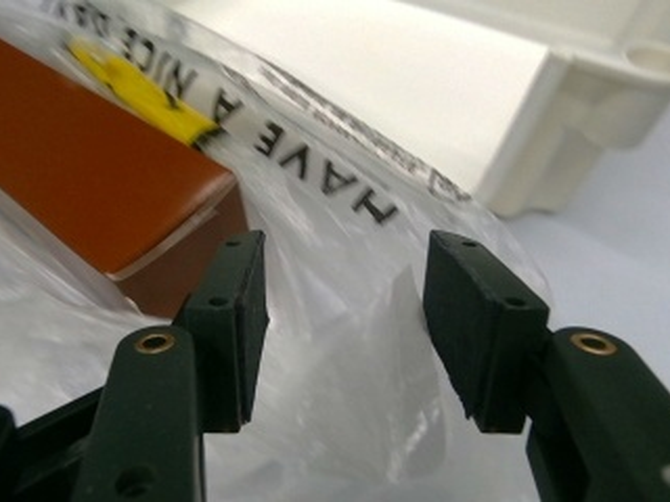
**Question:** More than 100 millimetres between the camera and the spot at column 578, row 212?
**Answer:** yes

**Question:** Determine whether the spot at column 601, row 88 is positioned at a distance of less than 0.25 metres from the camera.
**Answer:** yes

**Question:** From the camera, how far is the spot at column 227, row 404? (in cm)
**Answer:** approximately 7.5 centimetres

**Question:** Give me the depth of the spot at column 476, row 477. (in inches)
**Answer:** approximately 5.4 inches

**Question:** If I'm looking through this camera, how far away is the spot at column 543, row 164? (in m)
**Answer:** approximately 0.166 metres

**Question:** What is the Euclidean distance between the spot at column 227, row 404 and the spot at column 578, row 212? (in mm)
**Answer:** approximately 183 millimetres

